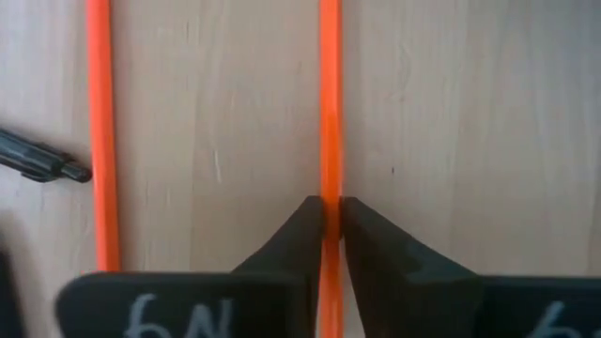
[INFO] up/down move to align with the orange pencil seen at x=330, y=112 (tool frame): 1.5 in up.
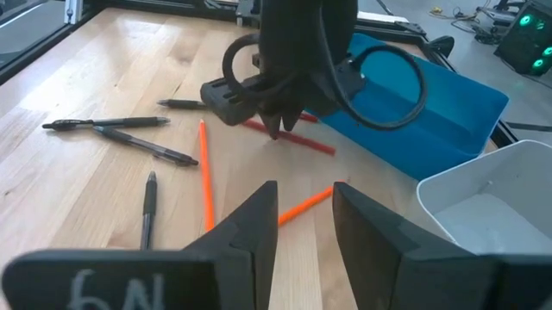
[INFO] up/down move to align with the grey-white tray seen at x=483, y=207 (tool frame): 4.6 in down.
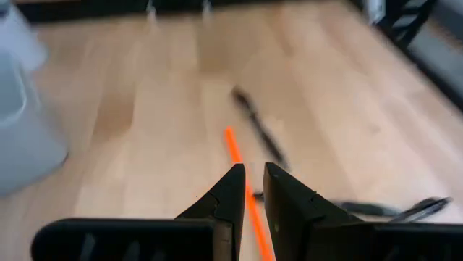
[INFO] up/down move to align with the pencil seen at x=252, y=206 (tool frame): 3.6 in down.
